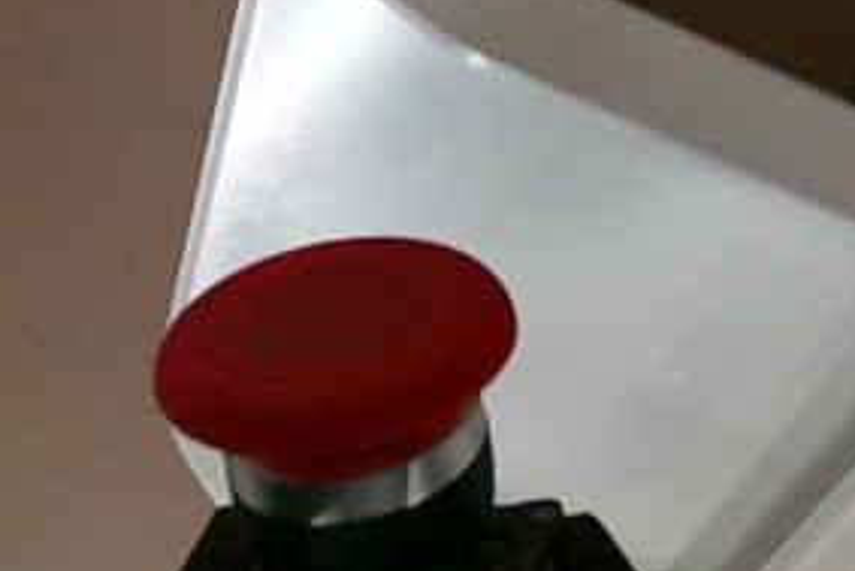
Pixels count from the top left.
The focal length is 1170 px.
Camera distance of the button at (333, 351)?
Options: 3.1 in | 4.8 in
4.8 in
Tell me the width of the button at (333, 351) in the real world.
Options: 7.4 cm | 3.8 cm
3.8 cm
